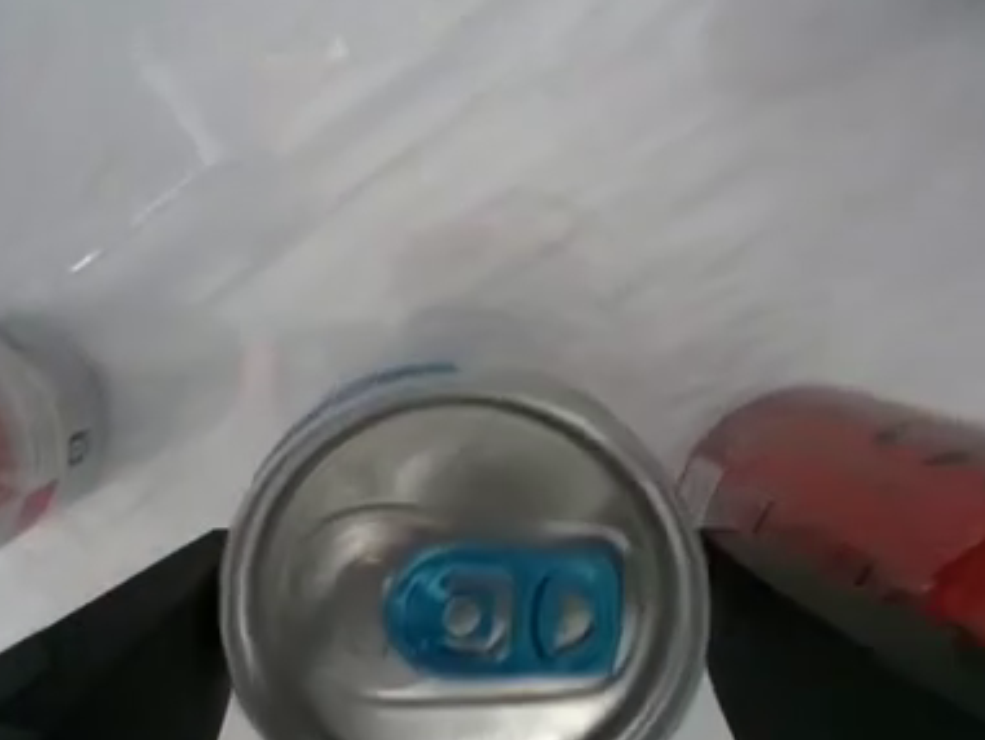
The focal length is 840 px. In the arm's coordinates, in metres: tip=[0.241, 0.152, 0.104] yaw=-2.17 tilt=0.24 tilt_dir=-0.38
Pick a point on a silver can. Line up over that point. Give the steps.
Silver can: at (466, 614)
Where the gripper would land: (462, 562)
Gap right in the picture ≈ -0.001 m
Gap up in the picture ≈ 0.001 m
Picture right, in the arm's axes = (cos(yaw), sin(yaw)) = (cos(-2.17), sin(-2.17)) = (-0.564, -0.826)
Picture up, in the arm's axes = (-sin(yaw), cos(yaw)) = (0.826, -0.564)
Move = gap right × picture right + gap up × picture up = -0.001 × (-0.564, -0.826) + 0.001 × (0.826, -0.564) = (0.001, 0.000) m
Goal = tip + move = (0.241, 0.152) + (0.001, 0.000) = (0.242, 0.152) m
Length of the move = √(0.001² + 0.000²) = 0.001 m
Lined up before the move (within 0.02 m)? 0.001 < 0.02, so yes
